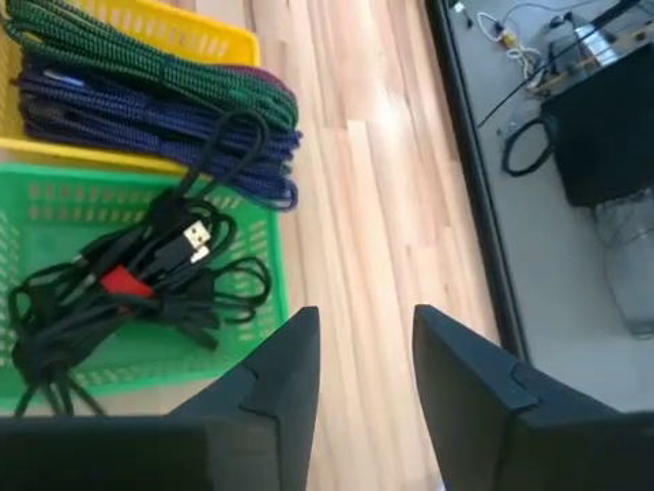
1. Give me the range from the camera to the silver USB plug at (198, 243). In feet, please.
0.9 feet
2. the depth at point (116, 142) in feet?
0.8 feet
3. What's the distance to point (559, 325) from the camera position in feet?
6.3 feet
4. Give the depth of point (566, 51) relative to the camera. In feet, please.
8.4 feet
